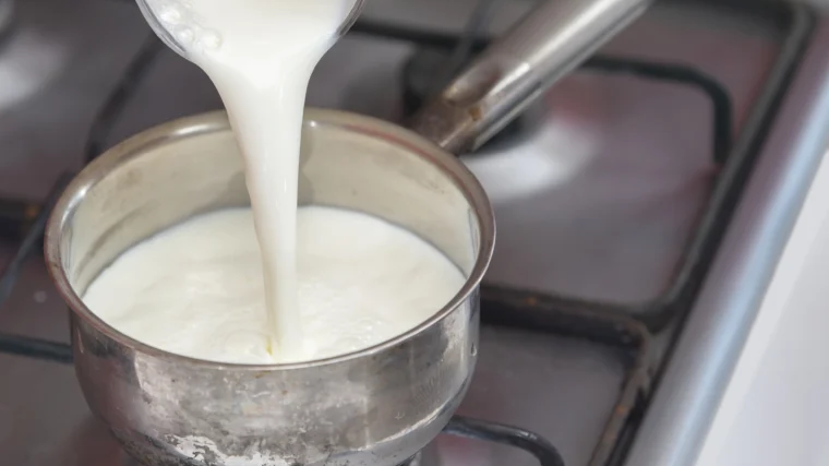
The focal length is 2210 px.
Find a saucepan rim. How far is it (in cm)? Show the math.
Position in the image: (221, 123)
Edge pixels: (47, 230), (493, 214)
Apparent size = sqrt((493 - 47)**2 + (230 - 214)**2) = 446 px
Actual size ~ 15.6 cm
Depth = focal length * actual size / apparent size = 2210 * 15.6 / 446 = 77.3 cm
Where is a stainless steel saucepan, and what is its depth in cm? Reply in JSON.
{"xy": [353, 176], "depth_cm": 82.0}
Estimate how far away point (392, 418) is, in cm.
69.7
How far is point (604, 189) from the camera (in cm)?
87.0
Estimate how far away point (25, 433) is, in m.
0.776
